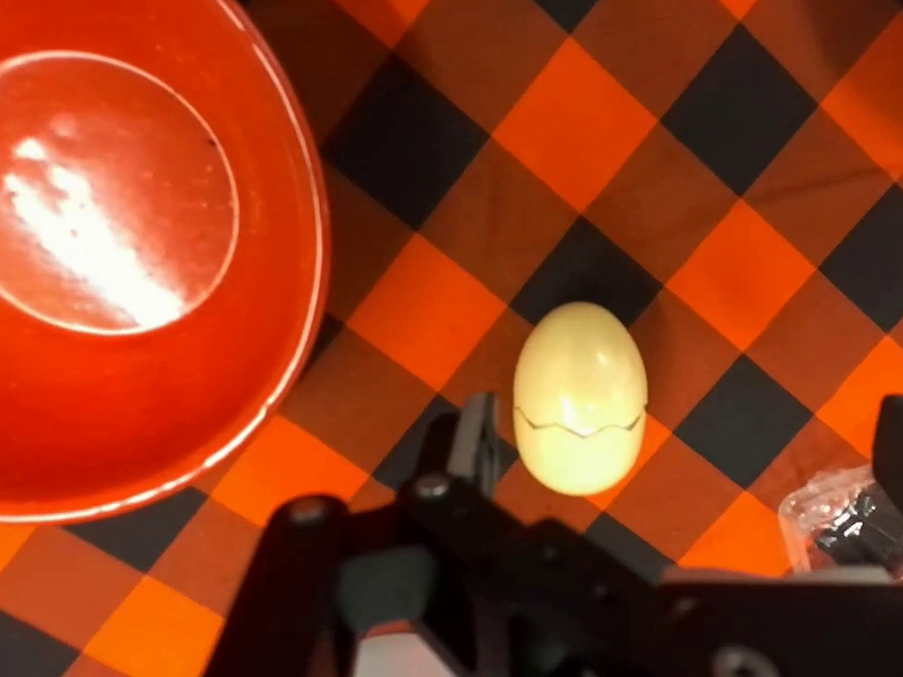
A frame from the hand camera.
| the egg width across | 41 millimetres. |
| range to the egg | 201 millimetres. |
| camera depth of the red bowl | 201 millimetres. |
